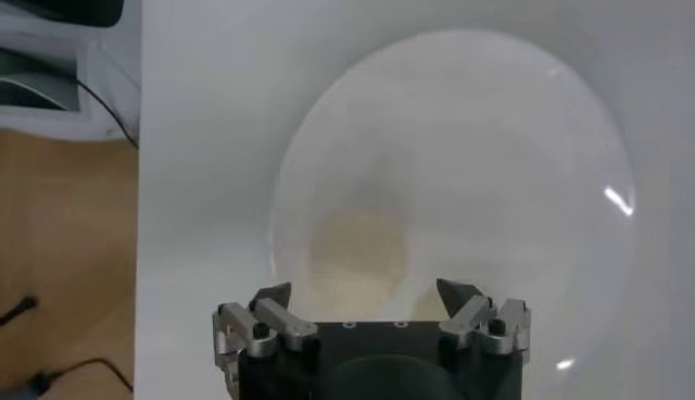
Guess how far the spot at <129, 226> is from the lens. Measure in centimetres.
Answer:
Its depth is about 97.0 centimetres.
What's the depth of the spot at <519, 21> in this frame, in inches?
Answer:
12.0 inches, roughly.
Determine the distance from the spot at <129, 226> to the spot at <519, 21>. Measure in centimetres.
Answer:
I'd say 102.4 centimetres.
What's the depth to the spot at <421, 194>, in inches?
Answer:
The depth is 11.8 inches.
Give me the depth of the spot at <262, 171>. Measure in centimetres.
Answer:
28.3 centimetres from the camera.
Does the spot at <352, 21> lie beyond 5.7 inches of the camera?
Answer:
yes
